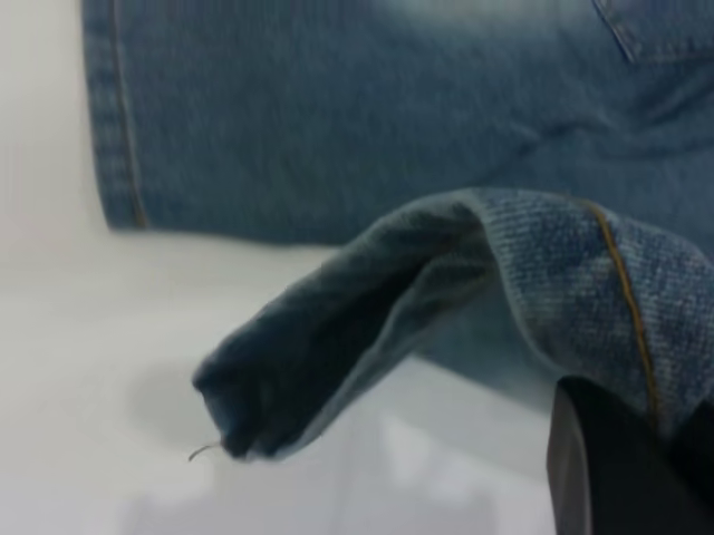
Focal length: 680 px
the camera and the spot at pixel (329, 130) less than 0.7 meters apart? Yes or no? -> Yes
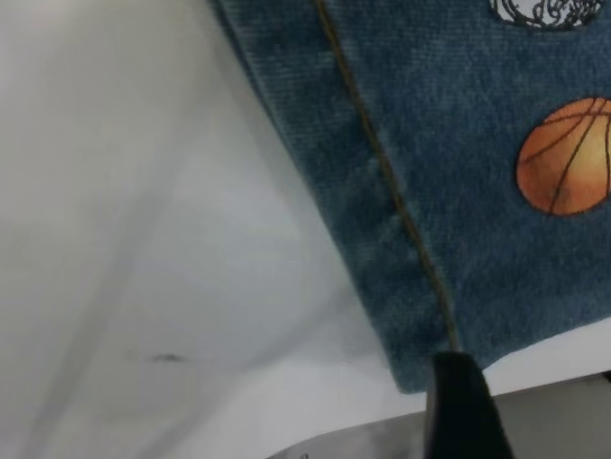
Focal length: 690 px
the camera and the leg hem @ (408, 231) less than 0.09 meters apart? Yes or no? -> No
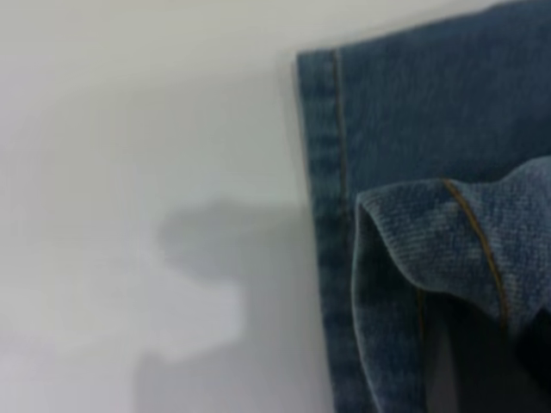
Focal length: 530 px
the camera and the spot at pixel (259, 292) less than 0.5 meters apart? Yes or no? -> Yes
